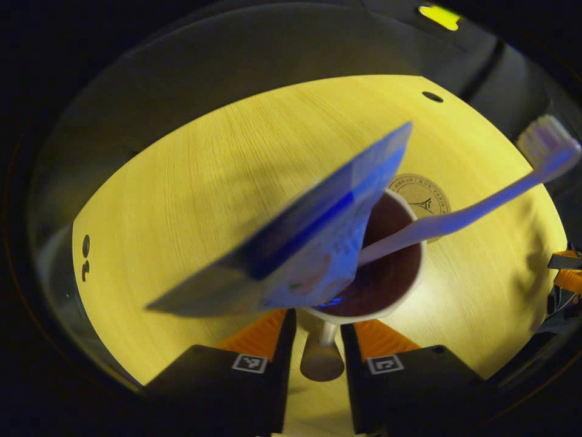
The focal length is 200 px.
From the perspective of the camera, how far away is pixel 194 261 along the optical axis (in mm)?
188

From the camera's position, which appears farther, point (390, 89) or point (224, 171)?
point (390, 89)

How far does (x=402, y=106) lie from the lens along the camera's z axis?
0.253m

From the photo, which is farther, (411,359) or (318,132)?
(318,132)

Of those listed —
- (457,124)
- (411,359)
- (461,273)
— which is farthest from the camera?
(457,124)

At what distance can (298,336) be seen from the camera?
0.153 m

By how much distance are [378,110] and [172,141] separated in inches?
13.72

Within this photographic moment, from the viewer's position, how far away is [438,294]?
150 millimetres

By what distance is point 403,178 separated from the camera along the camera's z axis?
0.200 m

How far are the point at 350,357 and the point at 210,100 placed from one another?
39.6 centimetres

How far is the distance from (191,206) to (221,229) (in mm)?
56

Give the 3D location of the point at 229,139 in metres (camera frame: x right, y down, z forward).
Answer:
(-0.090, -0.124, 0.245)

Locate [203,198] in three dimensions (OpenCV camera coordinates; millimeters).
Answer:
(-105, -27, 214)

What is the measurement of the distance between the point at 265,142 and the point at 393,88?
317 mm

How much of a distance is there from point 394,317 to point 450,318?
0.263 feet

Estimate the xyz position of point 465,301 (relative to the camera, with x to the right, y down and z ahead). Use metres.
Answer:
(0.202, 0.114, 0.139)

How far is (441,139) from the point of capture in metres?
0.221

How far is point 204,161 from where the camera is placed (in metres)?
0.235

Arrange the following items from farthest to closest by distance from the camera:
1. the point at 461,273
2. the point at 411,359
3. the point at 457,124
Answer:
the point at 457,124
the point at 461,273
the point at 411,359

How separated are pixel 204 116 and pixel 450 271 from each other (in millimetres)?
451

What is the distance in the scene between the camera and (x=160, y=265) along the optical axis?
190 mm

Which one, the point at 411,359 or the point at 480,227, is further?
the point at 480,227

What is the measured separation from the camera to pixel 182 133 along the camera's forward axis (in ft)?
0.877
